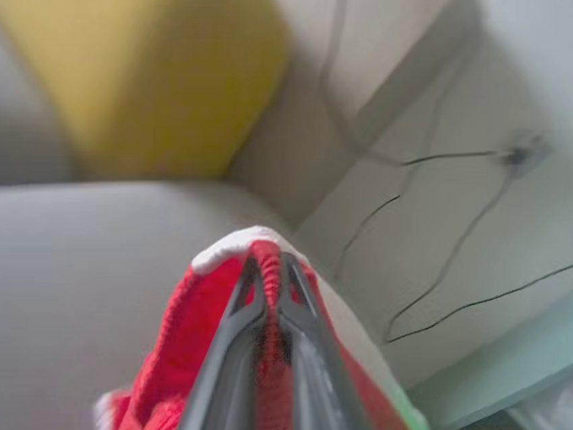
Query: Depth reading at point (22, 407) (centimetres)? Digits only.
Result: 19.4
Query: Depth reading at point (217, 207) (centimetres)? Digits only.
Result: 51.1
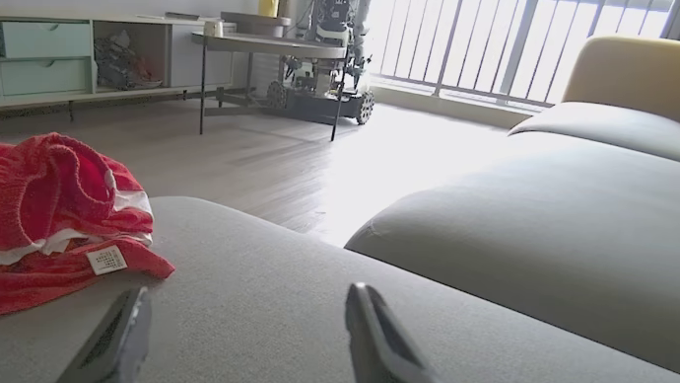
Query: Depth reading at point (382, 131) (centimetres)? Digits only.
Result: 319.1
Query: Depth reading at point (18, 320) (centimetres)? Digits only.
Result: 31.6
